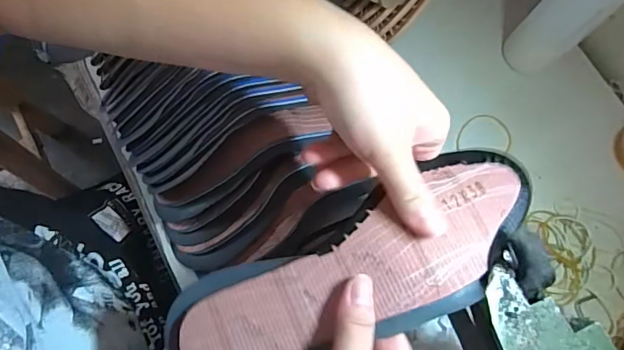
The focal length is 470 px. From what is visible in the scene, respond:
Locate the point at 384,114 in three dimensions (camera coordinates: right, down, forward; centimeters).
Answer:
(3.8, -3.2, 26.4)

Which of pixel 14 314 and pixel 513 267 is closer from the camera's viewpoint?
pixel 14 314

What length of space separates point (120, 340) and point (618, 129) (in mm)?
552

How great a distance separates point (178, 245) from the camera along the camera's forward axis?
1.473 ft

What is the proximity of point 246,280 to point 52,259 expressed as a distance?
0.16 metres

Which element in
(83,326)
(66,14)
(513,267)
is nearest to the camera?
(66,14)

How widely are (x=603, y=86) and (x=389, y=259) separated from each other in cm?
42.5

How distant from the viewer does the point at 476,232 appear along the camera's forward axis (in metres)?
0.30

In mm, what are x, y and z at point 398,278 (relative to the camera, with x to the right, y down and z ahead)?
(50, 62, 283)

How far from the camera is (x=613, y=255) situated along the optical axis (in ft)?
1.64

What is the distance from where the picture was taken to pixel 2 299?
9.33 inches

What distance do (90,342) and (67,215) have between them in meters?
0.23

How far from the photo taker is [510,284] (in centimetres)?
29.9

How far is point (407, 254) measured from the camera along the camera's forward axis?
285mm

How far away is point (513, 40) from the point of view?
0.54 metres

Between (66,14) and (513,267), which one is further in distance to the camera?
(513,267)

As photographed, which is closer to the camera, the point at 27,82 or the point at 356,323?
the point at 356,323

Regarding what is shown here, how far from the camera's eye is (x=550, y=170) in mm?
530

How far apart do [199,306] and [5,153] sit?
0.74 meters

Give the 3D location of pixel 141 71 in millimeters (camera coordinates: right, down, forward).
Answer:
(-162, -97, 442)

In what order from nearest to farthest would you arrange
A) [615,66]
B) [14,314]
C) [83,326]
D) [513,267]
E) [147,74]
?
[14,314]
[513,267]
[83,326]
[147,74]
[615,66]

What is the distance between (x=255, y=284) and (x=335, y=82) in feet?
0.43

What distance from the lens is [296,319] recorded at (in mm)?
284
